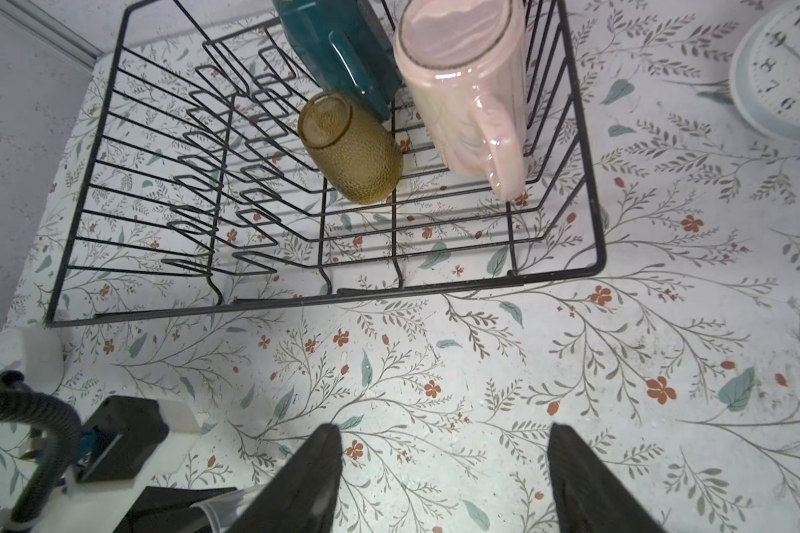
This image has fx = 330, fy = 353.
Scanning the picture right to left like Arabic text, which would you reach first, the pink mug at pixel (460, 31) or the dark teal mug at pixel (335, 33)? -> the pink mug
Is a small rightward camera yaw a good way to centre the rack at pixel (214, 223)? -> no
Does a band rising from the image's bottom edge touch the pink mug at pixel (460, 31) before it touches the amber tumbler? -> no
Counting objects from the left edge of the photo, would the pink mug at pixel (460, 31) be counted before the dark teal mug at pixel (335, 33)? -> no
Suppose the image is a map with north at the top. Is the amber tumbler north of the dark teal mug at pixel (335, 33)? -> no
